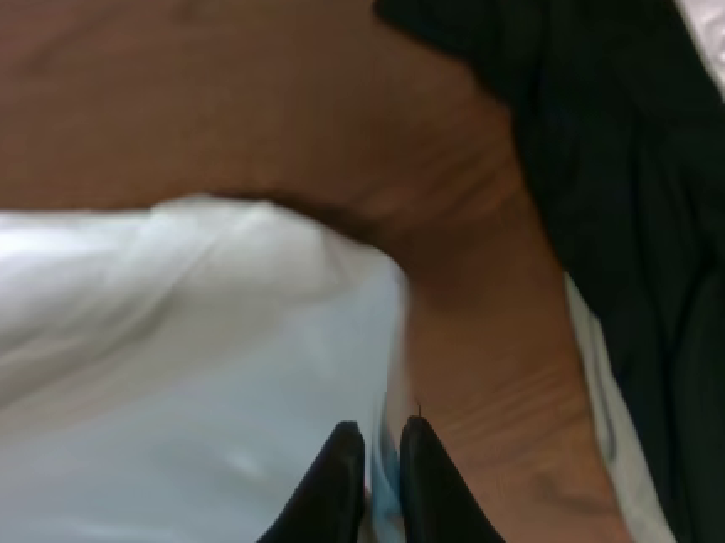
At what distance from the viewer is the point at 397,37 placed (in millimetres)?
454

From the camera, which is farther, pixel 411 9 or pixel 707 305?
pixel 411 9

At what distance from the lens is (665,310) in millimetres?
355

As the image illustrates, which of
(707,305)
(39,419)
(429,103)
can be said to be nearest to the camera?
(707,305)

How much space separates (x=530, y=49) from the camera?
41.4 centimetres

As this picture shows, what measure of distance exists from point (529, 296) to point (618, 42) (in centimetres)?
20.5

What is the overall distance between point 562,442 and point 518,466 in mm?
33

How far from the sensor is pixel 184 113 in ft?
1.467

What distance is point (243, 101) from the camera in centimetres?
44.6

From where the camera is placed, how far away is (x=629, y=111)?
15.20 inches

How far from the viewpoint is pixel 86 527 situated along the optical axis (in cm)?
35.8

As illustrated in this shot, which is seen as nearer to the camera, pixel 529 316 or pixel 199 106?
pixel 529 316

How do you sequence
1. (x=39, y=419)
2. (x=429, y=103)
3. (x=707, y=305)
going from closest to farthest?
(x=707, y=305)
(x=39, y=419)
(x=429, y=103)

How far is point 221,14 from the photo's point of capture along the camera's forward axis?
47.5 centimetres

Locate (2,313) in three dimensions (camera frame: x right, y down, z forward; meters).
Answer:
(-0.258, 0.030, 0.400)

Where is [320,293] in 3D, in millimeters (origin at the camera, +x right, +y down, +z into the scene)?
(-28, 15, 374)

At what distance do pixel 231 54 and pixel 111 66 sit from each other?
0.103 metres

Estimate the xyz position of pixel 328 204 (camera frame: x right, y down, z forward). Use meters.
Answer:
(-0.025, -0.051, 0.413)

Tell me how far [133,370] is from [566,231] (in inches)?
12.49

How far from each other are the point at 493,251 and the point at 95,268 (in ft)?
0.948

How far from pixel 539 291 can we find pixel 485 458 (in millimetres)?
119

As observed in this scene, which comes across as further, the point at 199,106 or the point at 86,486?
the point at 199,106

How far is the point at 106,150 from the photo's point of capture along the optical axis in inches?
17.39
